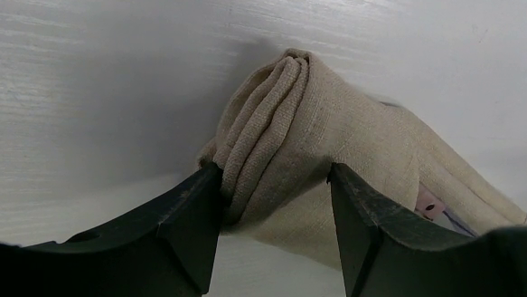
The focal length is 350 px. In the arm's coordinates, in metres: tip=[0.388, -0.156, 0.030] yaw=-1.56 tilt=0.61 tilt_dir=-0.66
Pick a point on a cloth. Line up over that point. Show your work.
Cloth: pixel (294, 119)
Going straight down, the gripper lands at: (277, 168)
Offset right in the picture ≈ 0.003 m
Offset up in the picture ≈ 0.026 m
Picture right, in the arm's axes = (cos(yaw), sin(yaw)) = (cos(-1.56), sin(-1.56)) = (0.011, -1.000)
Picture up, in the arm's axes = (-sin(yaw), cos(yaw)) = (1.000, 0.011)
Move = offset right * picture right + offset up * picture up = 0.003 * (0.011, -1.000) + 0.026 * (1.000, 0.011) = (0.026, -0.003) m
New position = tip + move = (0.388, -0.156) + (0.026, -0.003) = (0.414, -0.159) m
Distance to move = sqrt(0.026^2 + (-0.003)^2) = 0.026 m
Lined up before the move (within 0.02 m)? 0.026 >= 0.02, so no
